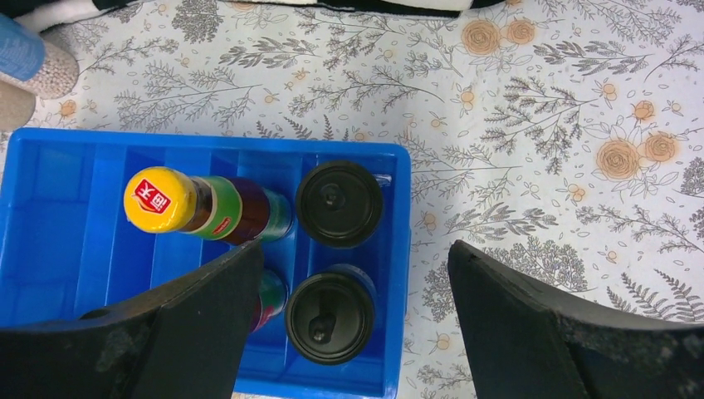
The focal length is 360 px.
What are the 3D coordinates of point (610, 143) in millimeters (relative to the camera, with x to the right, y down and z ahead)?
(250, -59, 348)

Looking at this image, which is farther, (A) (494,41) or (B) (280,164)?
(A) (494,41)

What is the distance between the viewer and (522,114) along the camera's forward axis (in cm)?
35.8

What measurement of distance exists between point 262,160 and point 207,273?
232mm

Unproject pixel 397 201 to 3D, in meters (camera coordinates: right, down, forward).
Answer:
(0.032, -0.002, 0.276)

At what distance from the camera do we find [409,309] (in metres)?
0.35

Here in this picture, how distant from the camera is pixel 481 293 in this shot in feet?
0.35

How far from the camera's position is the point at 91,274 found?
0.37 meters

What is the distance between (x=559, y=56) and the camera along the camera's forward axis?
360mm

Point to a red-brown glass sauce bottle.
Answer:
(241,214)

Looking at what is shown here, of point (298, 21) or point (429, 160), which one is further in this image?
point (298, 21)

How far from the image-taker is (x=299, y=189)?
251 mm

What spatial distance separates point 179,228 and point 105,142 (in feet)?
0.58

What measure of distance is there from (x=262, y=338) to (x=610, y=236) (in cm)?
34.8

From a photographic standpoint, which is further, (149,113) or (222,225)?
(149,113)

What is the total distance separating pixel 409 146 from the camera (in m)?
0.36

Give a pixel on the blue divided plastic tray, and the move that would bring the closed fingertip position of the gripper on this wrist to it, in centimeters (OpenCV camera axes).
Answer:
(50, 174), offset (-28.7, -4.5, 18.5)

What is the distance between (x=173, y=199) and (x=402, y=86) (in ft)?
0.88

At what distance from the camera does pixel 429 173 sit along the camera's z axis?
360 mm
